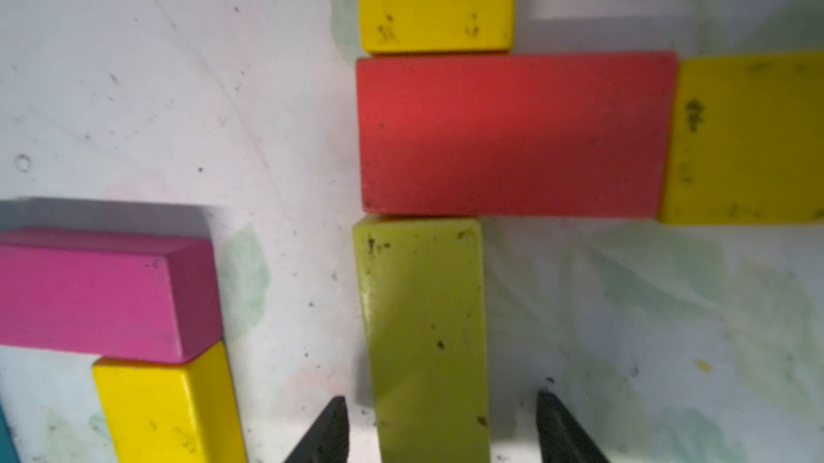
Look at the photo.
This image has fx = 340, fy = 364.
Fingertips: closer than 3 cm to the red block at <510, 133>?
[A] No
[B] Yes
A

